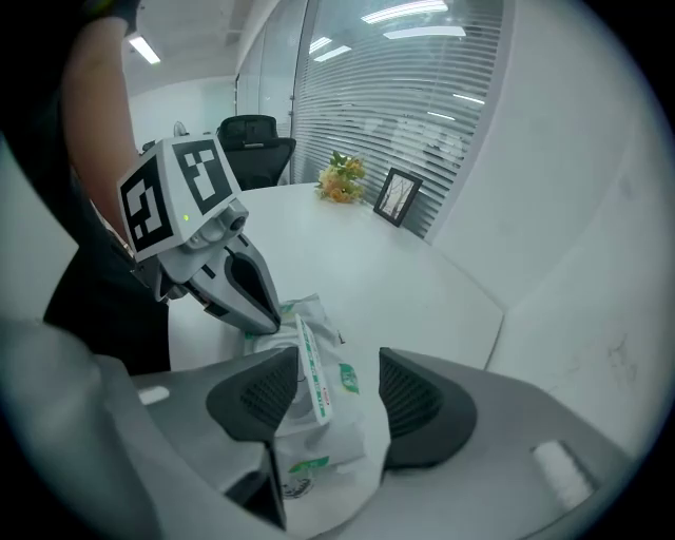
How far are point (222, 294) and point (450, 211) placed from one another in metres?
0.515

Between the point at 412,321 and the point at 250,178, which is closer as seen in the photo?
the point at 412,321

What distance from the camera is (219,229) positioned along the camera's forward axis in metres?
0.124

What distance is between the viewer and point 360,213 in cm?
52.3

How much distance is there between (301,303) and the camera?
8.15 inches

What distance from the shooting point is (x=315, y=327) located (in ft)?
0.595

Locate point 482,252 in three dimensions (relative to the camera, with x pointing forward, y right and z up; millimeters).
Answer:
(333, 377, 45)

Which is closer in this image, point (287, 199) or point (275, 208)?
point (275, 208)

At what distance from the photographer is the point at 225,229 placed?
127 mm

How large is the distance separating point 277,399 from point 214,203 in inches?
5.73

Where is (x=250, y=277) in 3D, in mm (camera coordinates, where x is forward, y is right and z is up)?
(171, -100, -9)

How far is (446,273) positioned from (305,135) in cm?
110.1

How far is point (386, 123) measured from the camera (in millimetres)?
430

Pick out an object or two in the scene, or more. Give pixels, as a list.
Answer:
- lid [313, 374]

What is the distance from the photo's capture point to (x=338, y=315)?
0.239 m

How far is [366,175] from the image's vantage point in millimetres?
592

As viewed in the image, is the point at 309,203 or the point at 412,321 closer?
the point at 412,321

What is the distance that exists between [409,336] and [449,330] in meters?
0.092
